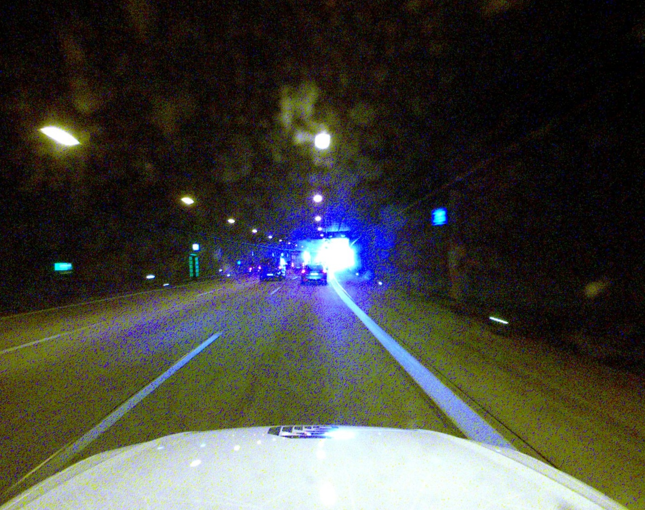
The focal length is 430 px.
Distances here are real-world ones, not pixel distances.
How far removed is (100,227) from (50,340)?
14979 mm

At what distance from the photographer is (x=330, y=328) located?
10.0 metres

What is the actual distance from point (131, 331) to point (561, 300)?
373 inches

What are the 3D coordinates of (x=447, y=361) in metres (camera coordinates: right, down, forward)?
(1.85, 1.57, 6.60)

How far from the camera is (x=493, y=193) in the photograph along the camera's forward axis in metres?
12.4

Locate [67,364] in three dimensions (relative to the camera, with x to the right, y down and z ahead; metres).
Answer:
(-4.04, 1.70, 6.58)

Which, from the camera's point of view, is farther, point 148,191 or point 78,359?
point 148,191

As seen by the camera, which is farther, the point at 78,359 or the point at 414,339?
the point at 414,339

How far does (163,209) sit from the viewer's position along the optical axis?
25.0 meters

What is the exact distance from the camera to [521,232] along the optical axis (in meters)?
10.9

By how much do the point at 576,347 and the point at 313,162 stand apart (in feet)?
33.3

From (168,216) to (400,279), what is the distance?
51.2 ft

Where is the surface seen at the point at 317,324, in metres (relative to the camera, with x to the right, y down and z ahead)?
(-0.15, 1.68, 10.59)

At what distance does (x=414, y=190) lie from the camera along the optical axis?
18.6 metres

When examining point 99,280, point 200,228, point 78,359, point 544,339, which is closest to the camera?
point 78,359

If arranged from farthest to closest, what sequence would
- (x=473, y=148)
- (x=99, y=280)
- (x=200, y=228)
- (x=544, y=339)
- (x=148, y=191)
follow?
(x=200, y=228) > (x=99, y=280) > (x=148, y=191) > (x=473, y=148) > (x=544, y=339)

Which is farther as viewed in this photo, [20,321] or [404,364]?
[20,321]

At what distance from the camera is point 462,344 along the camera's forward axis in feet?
26.2

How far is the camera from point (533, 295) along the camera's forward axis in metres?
10.5

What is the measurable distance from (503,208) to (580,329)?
4.14m

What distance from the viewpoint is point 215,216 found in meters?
30.7

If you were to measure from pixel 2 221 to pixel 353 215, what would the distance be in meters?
25.3

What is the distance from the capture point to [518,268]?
11.1 m
